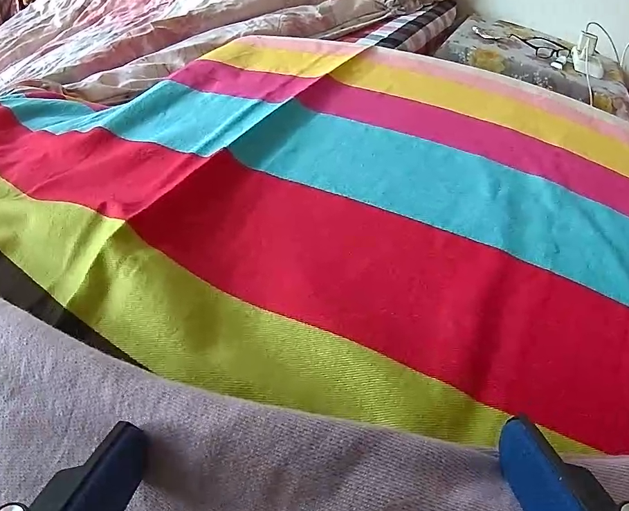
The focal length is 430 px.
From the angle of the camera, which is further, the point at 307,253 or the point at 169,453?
the point at 307,253

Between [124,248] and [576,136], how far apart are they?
25.7cm

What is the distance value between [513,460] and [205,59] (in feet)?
1.100

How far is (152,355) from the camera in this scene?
13.6 centimetres

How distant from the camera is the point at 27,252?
179 millimetres

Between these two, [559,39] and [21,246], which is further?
[559,39]

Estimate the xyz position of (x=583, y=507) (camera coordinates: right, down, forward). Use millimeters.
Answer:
(53, 48, 61)

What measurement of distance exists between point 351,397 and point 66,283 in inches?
5.04

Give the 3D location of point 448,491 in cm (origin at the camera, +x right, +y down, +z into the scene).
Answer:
(3.1, 5.4, 8.5)

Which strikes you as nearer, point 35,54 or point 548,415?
point 548,415

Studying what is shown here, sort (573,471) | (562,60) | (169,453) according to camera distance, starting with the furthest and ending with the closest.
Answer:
(562,60)
(169,453)
(573,471)

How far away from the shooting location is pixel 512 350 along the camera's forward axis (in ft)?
0.436

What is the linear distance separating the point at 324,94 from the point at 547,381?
207 mm

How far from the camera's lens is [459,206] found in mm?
182

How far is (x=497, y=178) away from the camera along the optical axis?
195 mm

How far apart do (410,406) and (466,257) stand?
0.222ft

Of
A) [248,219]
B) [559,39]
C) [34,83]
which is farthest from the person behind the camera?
[559,39]

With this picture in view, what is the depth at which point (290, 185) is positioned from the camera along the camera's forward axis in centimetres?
19.6

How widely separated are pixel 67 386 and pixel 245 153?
0.143 m

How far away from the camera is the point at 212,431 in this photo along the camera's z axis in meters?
0.100

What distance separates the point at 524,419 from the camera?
0.096 metres

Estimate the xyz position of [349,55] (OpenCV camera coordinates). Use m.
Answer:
(0.025, -0.152, 0.300)

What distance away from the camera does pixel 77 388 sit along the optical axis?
11.0cm
